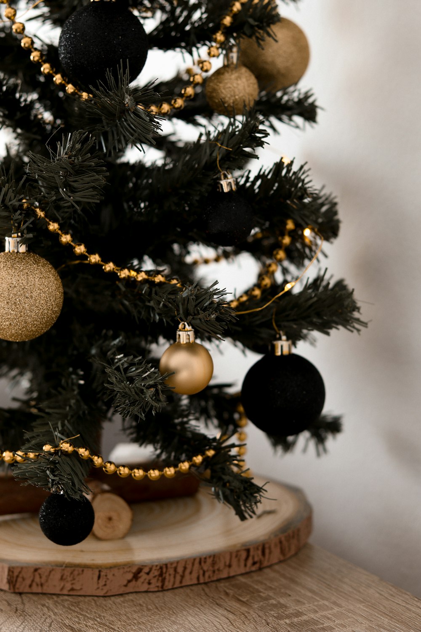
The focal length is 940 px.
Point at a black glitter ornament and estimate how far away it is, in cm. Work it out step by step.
Pixel: (283, 392)
Edges: (280, 435), (285, 339)
Apparent size = √((285 - 280)² + (435 - 339)²) = 96 px
Actual size ≈ 7.0 cm
Depth = focal length × actual size / apparent size = 940 × 7.0 / 96 = 68.5 cm
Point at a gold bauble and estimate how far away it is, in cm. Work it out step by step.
Pixel: (277, 56)
Edges: (251, 72), (306, 38)
Apparent size = √((306 - 251)² + (72 - 38)²) = 65 px
Actual size ≈ 5.0 cm
Depth = focal length × actual size / apparent size = 940 × 5.0 / 65 = 72.3 cm
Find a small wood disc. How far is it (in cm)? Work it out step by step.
Pixel: (111, 516)
Edges: (107, 491), (115, 539)
Apparent size = √((115 - 107)² + (539 - 491)²) = 49 px
Actual size ≈ 3.8 cm
Depth = focal length × actual size / apparent size = 940 × 3.8 / 49 = 72.9 cm
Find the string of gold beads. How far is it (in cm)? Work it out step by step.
Pixel: (97, 257)
Edges: (23, 204), (181, 286)
Apparent size = √((181 - 23)² + (286 - 204)²) = 178 px
Actual size ≈ 12.1 cm
Depth = focal length × actual size / apparent size = 940 × 12.1 / 178 = 63.9 cm
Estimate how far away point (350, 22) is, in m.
0.835
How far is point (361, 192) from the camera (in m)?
0.819
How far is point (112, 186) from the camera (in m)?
0.716
